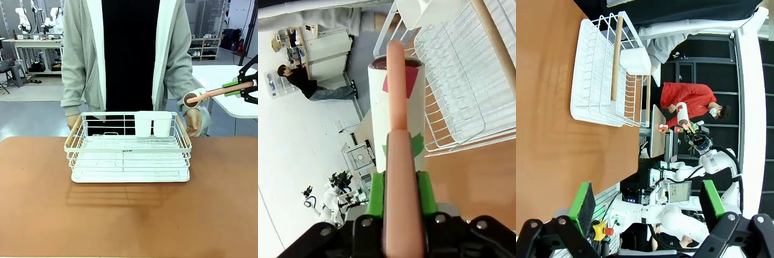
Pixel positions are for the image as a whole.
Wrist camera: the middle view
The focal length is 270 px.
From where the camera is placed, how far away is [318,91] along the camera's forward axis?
17.664ft

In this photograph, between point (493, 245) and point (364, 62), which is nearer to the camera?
point (493, 245)

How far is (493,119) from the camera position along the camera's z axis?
0.542 meters

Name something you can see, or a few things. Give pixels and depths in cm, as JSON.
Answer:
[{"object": "handle", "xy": [400, 111], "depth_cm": 15.6}, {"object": "rack", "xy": [495, 81], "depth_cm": 49.7}]

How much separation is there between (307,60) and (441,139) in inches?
180.90

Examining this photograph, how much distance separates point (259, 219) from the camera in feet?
14.161

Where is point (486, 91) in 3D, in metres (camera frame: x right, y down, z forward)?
(0.210, -0.079, 0.537)

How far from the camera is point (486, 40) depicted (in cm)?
48.1

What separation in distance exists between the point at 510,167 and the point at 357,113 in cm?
535.8

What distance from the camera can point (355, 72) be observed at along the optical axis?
5311 millimetres

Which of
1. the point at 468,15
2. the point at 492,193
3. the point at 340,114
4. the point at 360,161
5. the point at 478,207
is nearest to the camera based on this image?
the point at 468,15

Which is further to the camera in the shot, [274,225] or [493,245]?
[274,225]

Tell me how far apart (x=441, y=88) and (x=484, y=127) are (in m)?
0.189

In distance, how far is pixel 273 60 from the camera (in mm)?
4969

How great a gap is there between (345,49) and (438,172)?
15.096ft

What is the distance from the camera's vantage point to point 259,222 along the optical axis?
4315 mm

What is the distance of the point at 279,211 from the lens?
4522 mm

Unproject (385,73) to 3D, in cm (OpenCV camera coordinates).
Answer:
(-0.1, -3.5, 16.6)
